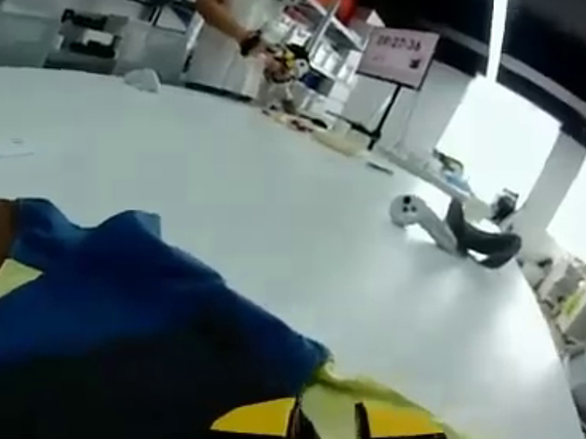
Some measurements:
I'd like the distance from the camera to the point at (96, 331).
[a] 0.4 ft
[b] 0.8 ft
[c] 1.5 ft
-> a
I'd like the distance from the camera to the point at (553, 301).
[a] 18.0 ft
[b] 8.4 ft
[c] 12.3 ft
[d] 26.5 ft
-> c
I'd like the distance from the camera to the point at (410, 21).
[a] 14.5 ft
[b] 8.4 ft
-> a
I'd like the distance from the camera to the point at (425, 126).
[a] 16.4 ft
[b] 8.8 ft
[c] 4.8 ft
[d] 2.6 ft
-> a
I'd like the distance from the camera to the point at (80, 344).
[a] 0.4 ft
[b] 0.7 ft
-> a
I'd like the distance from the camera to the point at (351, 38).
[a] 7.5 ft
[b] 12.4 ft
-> b
